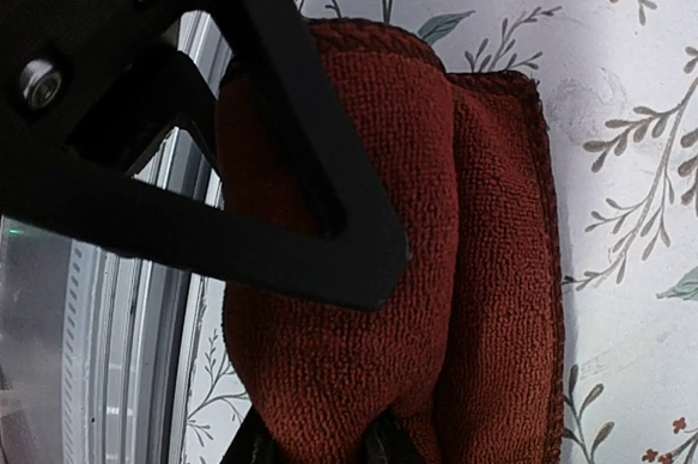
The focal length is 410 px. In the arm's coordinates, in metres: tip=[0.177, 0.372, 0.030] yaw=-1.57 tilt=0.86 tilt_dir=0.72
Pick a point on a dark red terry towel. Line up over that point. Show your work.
Dark red terry towel: pixel (321, 368)
Going straight down, the gripper lands at: (322, 412)
Gap right in the picture ≈ 0.015 m
Gap up in the picture ≈ 0.018 m
Picture right, in the arm's axes = (cos(yaw), sin(yaw)) = (cos(-1.57), sin(-1.57)) = (0.001, -1.000)
Picture up, in the arm's axes = (-sin(yaw), cos(yaw)) = (1.000, 0.001)
Move = gap right × picture right + gap up × picture up = 0.015 × (0.001, -1.000) + 0.018 × (1.000, 0.001) = (0.018, -0.015) m
Goal = tip + move = (0.177, 0.372) + (0.018, -0.015) = (0.195, 0.357) m
Length of the move = √(0.018² + (-0.015)²) = 0.023 m
Lined up before moving (within 0.02 m)? 0.023 ≥ 0.02, so no
